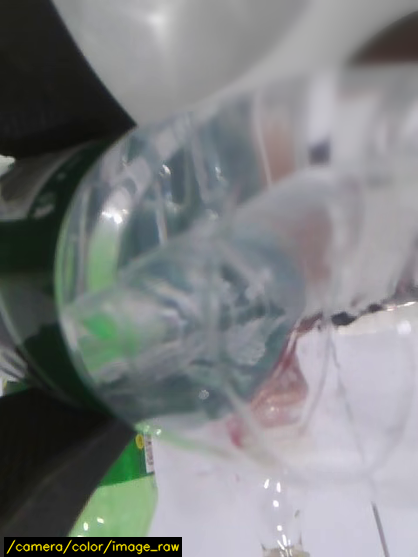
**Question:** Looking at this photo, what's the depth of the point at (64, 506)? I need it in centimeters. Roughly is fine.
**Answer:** 7 cm

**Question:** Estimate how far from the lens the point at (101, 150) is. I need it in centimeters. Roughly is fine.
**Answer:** 9 cm

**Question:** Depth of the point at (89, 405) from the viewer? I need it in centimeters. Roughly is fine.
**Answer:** 10 cm

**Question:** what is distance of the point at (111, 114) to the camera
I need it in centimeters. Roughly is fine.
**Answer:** 9 cm

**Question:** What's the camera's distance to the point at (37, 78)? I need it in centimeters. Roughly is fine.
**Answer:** 6 cm

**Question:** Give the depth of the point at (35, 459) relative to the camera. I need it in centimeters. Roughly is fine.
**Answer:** 7 cm

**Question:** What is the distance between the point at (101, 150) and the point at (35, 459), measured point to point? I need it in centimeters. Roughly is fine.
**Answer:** 6 cm

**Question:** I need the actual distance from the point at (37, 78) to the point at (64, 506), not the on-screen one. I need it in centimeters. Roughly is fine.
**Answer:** 7 cm

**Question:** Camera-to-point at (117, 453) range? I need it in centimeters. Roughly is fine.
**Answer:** 9 cm

